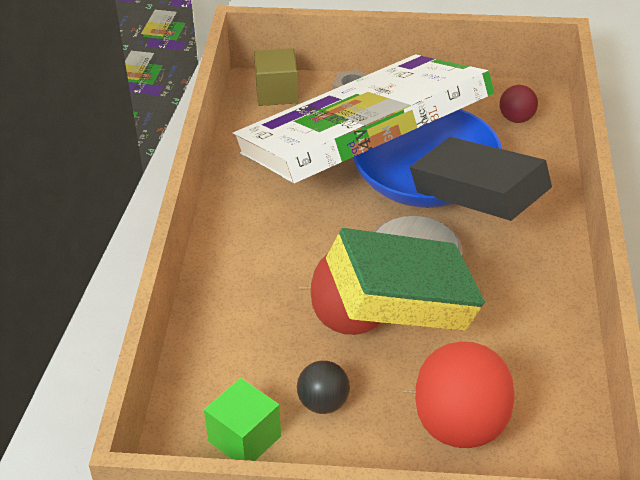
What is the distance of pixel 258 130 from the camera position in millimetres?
1108

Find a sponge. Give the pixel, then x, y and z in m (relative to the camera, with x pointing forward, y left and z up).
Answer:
(403, 280), at (0.864, -0.065, -0.031)

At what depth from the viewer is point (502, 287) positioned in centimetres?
100.2

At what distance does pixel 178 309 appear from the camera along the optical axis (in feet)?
3.241

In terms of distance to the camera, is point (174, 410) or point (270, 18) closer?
point (174, 410)

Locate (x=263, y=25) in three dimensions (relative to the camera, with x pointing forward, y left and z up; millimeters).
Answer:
(1213, 62, 234)

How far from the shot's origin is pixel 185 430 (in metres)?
0.892

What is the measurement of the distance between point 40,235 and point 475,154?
0.892 meters

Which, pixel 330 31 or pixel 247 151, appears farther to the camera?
pixel 330 31

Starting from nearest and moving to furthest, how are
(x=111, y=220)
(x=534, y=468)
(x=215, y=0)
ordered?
(x=534, y=468) < (x=111, y=220) < (x=215, y=0)

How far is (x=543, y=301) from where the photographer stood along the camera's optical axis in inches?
38.93

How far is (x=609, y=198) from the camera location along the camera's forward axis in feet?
3.211

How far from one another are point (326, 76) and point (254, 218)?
0.796 ft

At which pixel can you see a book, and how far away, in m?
(361, 115), 1.049 m

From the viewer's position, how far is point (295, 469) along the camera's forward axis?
778 millimetres

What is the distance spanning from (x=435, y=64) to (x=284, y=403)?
40.8 cm

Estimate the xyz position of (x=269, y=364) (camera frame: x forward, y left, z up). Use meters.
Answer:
(0.941, 0.043, -0.105)

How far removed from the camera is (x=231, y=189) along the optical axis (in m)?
1.104

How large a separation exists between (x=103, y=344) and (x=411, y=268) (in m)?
0.281
